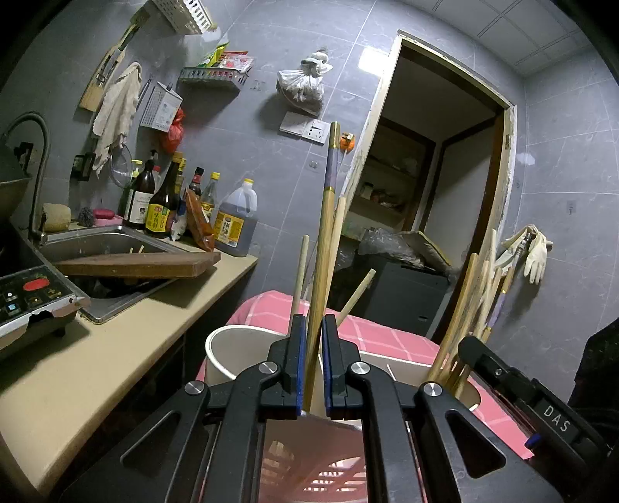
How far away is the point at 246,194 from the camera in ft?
2.407

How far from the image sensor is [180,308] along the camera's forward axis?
331 millimetres

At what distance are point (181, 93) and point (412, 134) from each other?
2042 mm

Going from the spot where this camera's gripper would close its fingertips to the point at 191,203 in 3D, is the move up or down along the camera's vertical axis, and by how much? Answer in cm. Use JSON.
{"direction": "up", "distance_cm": 20.2}

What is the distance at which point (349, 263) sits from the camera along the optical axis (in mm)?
2007

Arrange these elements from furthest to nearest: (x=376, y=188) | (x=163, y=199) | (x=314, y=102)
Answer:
1. (x=376, y=188)
2. (x=314, y=102)
3. (x=163, y=199)

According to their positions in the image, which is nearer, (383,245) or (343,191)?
(343,191)

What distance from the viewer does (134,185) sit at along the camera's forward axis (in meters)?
0.572

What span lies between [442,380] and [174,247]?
2.157 feet

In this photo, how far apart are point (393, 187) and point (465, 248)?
104.5 cm

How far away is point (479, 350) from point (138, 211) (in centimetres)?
82.8

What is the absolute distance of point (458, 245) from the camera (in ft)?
4.364

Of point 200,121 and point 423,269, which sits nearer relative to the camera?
point 200,121

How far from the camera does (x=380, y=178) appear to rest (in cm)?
205.5

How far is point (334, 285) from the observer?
1919 mm

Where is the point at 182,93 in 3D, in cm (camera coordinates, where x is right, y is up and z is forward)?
(-51.5, 67.4, 66.8)

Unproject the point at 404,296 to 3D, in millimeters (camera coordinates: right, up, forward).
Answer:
(536, -203, 1272)

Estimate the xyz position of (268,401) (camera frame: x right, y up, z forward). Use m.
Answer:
(-0.014, -0.046, 0.068)

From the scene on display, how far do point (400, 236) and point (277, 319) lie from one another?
1238 mm

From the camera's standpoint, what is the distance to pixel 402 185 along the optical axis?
2053mm

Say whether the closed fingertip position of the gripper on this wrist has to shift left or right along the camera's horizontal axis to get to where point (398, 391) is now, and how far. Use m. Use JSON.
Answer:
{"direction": "right", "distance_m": 0.031}

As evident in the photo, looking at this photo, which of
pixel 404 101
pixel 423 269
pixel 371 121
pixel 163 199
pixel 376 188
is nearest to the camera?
pixel 163 199

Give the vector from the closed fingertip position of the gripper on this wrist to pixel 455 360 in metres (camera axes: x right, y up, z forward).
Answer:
(0.112, -0.042, 0.016)

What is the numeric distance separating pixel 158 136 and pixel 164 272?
0.702 meters

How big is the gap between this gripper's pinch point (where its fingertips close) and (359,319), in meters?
0.424

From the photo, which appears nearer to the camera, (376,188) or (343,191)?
(343,191)

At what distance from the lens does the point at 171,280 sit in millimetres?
392
